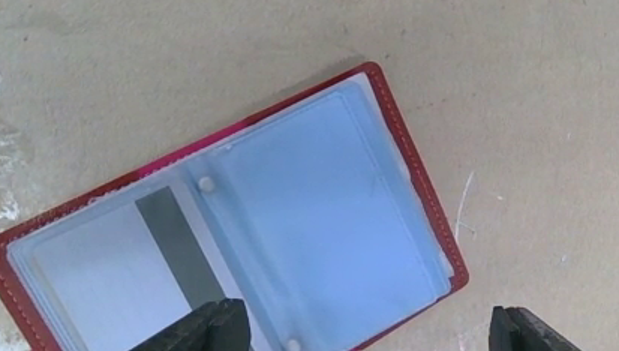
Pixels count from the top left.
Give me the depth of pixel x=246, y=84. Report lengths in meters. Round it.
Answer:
around 0.25 m
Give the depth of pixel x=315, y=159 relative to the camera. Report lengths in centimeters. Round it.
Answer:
around 25 cm
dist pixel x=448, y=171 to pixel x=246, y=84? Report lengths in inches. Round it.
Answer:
around 4 in
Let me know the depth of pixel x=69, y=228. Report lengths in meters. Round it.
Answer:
around 0.24 m
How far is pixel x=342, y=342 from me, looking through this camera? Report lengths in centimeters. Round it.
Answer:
around 26 cm
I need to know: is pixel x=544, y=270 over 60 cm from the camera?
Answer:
no
